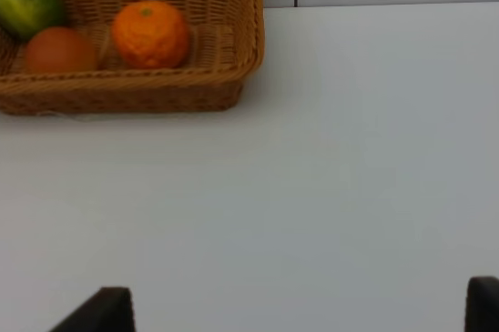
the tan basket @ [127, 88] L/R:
left
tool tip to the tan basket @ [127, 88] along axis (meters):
0.382
